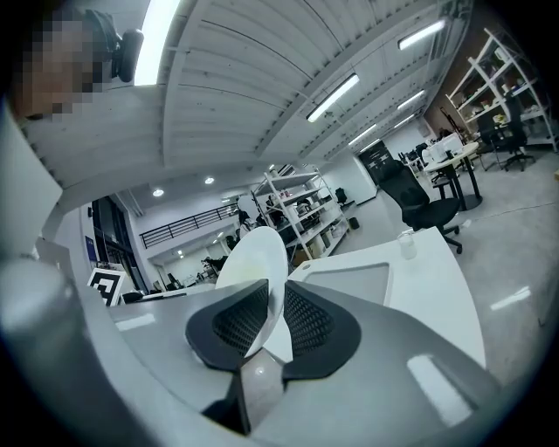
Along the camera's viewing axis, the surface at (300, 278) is 0.66 metres out.
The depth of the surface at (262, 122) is 2.05 metres.
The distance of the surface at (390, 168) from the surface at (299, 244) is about 1.67 metres.
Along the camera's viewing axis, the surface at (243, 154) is 2.59 metres out.
